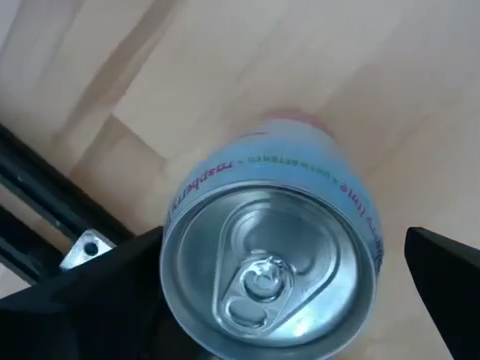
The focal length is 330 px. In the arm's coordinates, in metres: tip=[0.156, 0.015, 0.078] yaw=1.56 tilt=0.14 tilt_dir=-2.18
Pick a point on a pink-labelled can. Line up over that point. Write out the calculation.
Pink-labelled can: at (269, 265)
Where the gripper would land: (286, 240)
Error right in the picture ≈ -0.003 m
Error up in the picture ≈ 0.006 m (measured in the arm's xy plane; from this camera angle, the point appears below the landing spot)
Picture right, in the arm's axes = (cos(yaw), sin(yaw)) = (cos(1.56), sin(1.56)) = (0.011, 1.000)
Picture up, in the arm's axes = (-sin(yaw), cos(yaw)) = (-1.000, 0.011)
Move = error right × picture right + error up × picture up = -0.003 × (0.011, 1.000) + 0.006 × (-1.000, 0.011) = (-0.006, -0.003) m
Target = tip + move = (0.156, 0.015) + (-0.006, -0.003) = (0.150, 0.012) m
Length of the move = √((-0.006)² + (-0.003)²) = 0.007 m
Lined up to begin with (within 0.02 m)? 0.007 < 0.02, so yes
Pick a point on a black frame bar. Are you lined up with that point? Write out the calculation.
Black frame bar: at (3, 171)
Where the gripper would land: (286, 240)
Error right in the picture ≈ -0.177 m
Error up in the picture ≈ 0.003 m
Picture right, in the arm's axes = (cos(yaw), sin(yaw)) = (cos(1.56), sin(1.56)) = (0.011, 1.000)
Picture up, in the arm's axes = (-sin(yaw), cos(yaw)) = (-1.000, 0.011)
Move = error right × picture right + error up × picture up = -0.177 × (0.011, 1.000) + 0.003 × (-1.000, 0.011) = (-0.005, -0.177) m
Target = tip + move = (0.156, 0.015) + (-0.005, -0.177) = (0.151, -0.162) m
Length of the move = √((-0.005)² + (-0.177)²) = 0.177 m
Lined up (within 0.02 m)? 0.177 ≥ 0.02, so no
